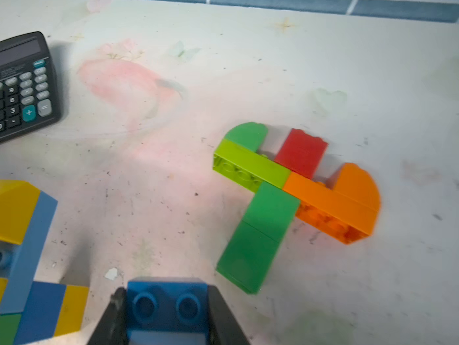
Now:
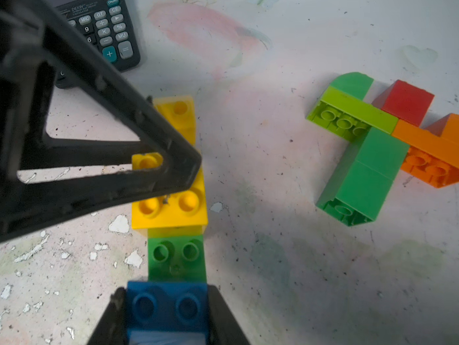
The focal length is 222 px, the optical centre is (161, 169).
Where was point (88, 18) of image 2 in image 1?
[14, 79]
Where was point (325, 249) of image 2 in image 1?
hidden
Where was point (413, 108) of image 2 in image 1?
[304, 159]
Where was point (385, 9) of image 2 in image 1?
[298, 54]
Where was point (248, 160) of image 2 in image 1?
[151, 217]
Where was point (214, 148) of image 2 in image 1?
[118, 206]
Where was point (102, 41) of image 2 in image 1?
[24, 101]
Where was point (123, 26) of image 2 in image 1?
[45, 85]
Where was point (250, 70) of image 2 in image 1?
[164, 121]
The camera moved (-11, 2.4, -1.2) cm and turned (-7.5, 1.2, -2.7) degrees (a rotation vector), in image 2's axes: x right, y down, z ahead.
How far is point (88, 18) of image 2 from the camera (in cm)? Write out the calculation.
In image 1: (14, 79)
Lens distortion: small, but non-square pixels can throw off triangulation
Depth by eye ≈ 31.0 cm
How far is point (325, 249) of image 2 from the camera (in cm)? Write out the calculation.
In image 1: hidden, so can't triangulate
Depth by eye ≈ 20.2 cm
